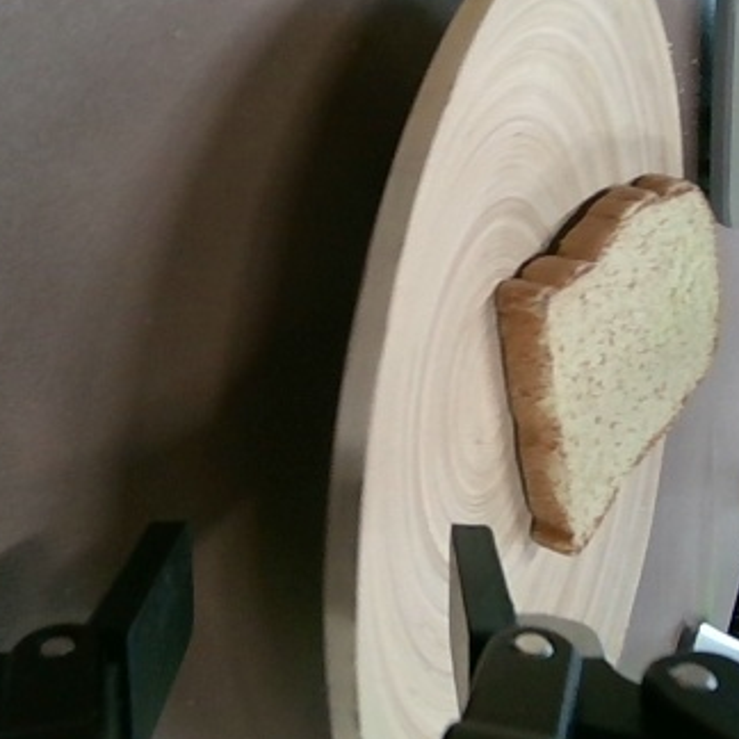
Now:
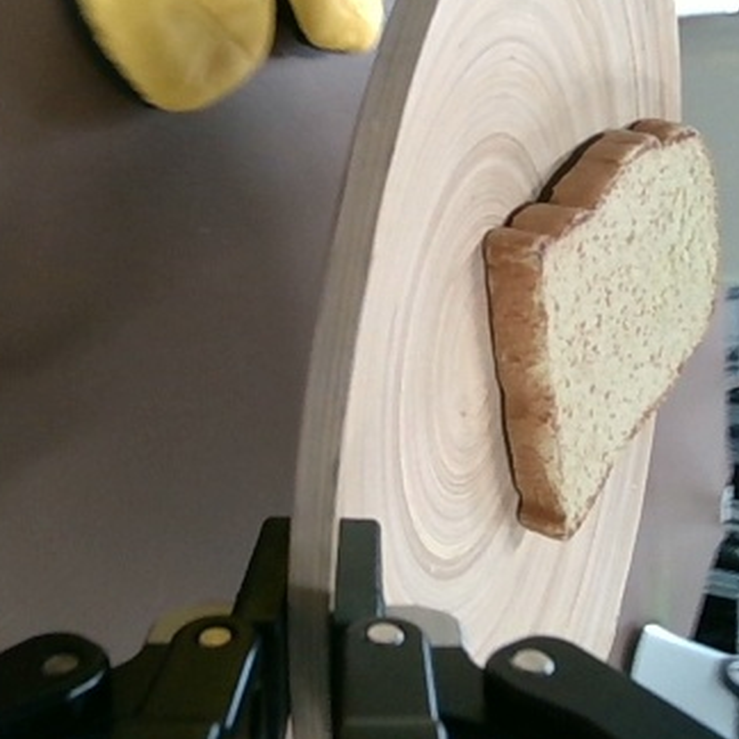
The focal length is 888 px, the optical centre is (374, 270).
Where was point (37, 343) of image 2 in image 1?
out of view
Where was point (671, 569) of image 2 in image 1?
[719, 558]
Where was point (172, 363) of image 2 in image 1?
[114, 267]
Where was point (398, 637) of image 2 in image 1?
on the gripper
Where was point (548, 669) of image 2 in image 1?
on the gripper
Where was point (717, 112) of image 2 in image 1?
out of view
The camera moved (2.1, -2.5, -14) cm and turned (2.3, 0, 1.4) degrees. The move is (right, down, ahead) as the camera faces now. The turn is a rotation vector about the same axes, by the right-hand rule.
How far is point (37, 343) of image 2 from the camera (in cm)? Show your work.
Match in image 1: out of view, so can't triangulate
Depth ≈ 25.7 cm
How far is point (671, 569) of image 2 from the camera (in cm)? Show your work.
Match in image 1: (719, 558)
Lens distortion: small
With the camera's turn undone = (719, 558) rotated by (-2.3, 0, -1.4) degrees = (731, 589)
Disparity in x = 731 − 671 = 60 px
Pixels from centre = 731 − 374 = 357 px
Depth = (focal length × move right − pixels from centre × move ahead) / disparity = (888 × 2.1 − 357 × (-14)) / 60 = (1864.8 − (-4998)) / 60 = 6862.8 / 60 = 114.4 cm
